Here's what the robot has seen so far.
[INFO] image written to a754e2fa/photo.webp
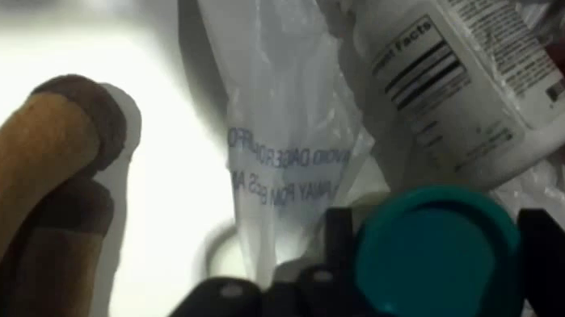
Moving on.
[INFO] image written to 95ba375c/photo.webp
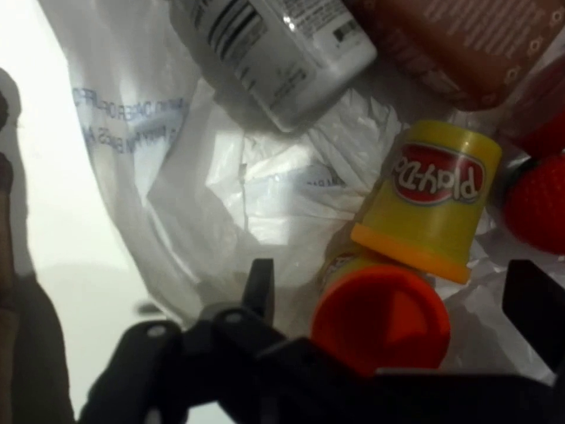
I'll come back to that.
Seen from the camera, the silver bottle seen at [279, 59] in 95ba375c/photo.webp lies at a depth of 14.2 cm.
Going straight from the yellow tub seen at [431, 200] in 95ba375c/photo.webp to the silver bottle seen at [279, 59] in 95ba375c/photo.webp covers 7.5 cm.
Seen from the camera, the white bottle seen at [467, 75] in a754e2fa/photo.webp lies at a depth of 16.1 cm.
